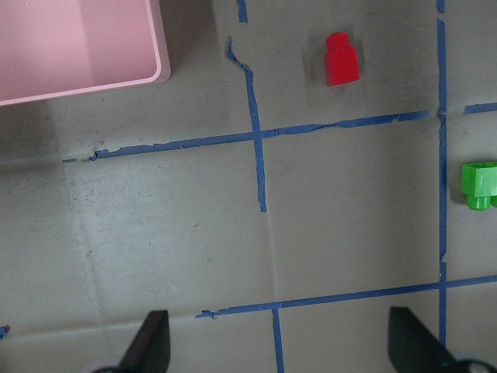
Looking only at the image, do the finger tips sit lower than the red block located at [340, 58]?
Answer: yes
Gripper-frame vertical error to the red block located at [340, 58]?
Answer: 17.5 centimeters up
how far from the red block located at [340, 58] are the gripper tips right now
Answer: 33.8 centimeters
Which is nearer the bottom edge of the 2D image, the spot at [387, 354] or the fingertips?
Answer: the spot at [387, 354]
